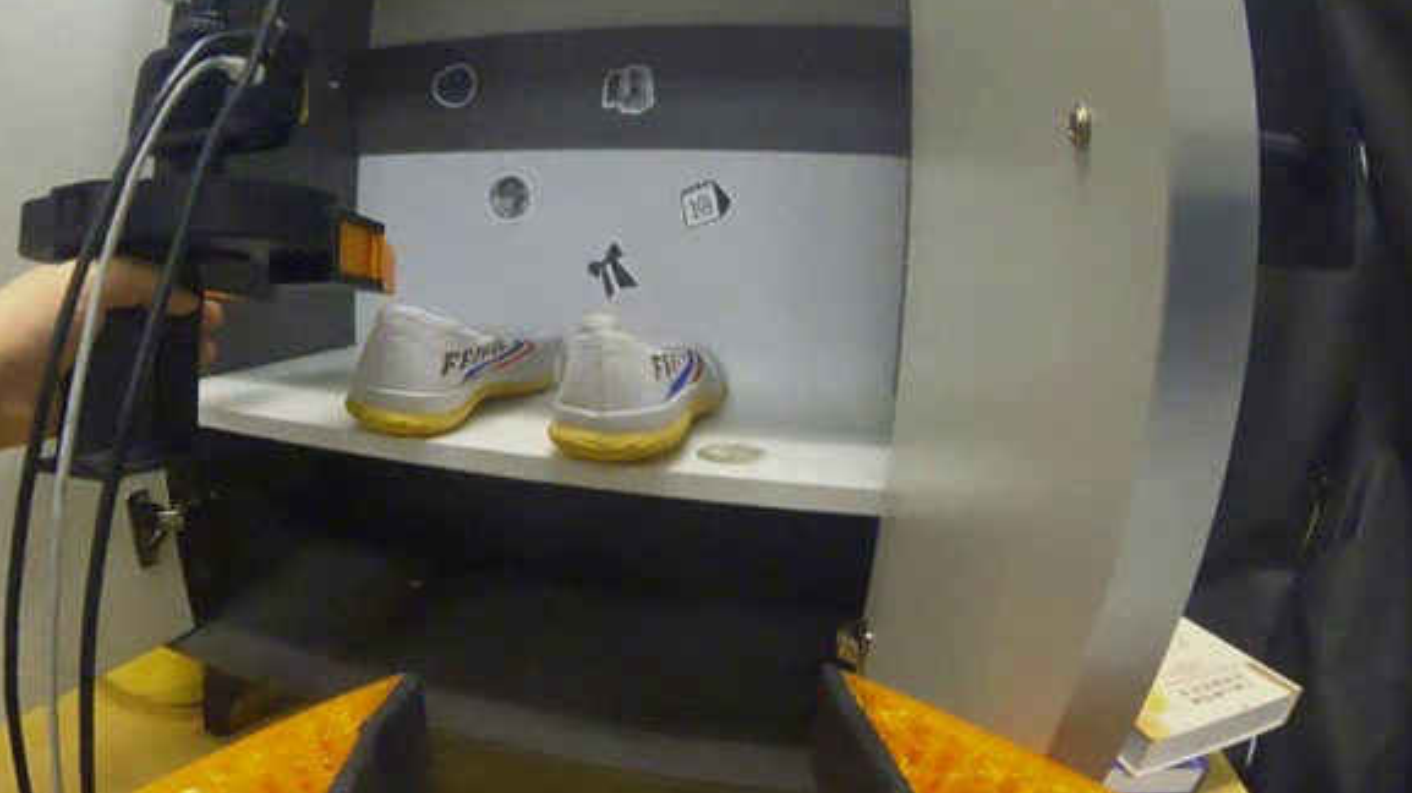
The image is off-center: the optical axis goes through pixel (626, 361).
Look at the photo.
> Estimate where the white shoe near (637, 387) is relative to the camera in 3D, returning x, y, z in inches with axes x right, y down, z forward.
(0.2, 0.6, 14.7)
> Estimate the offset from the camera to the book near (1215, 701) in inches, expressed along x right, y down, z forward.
(19.3, 12.7, 18.1)
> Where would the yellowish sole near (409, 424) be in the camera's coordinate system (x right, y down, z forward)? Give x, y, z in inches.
(-4.8, 1.6, 16.6)
